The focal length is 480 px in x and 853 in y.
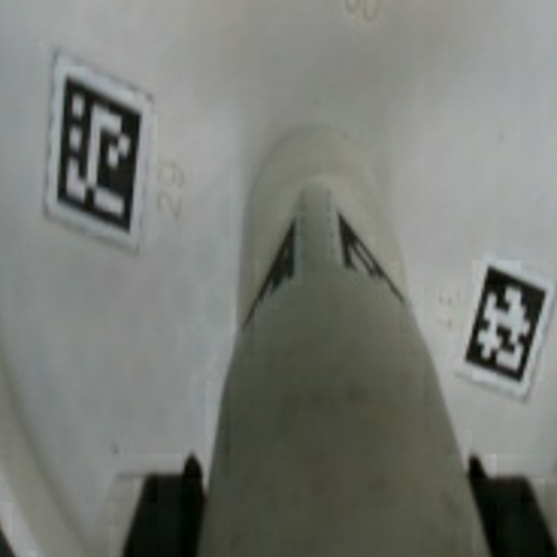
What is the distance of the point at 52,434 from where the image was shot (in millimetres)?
156

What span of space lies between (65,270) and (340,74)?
8.6cm

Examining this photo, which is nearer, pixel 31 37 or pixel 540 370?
pixel 31 37

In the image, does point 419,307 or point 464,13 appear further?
point 419,307

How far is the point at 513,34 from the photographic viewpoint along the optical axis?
128 mm

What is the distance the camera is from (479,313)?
14.8cm

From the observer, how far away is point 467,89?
0.431ft

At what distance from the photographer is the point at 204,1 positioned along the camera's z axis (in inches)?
5.00

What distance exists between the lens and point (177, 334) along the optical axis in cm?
15.0

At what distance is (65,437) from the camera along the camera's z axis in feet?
0.515

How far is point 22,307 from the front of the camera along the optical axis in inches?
5.79

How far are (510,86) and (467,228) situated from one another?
0.084 ft

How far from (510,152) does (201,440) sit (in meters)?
0.108

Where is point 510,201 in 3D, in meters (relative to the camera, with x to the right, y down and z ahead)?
(0.069, -0.013, 0.139)

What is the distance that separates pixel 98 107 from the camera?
134 millimetres

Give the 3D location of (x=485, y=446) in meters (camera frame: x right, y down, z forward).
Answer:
(0.070, 0.032, 0.159)

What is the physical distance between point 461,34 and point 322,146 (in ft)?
0.138

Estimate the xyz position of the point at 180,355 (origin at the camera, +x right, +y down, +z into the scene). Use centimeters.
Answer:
(-3.0, 1.3, 15.1)

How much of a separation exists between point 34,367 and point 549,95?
0.520 ft

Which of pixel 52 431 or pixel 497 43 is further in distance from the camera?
pixel 52 431
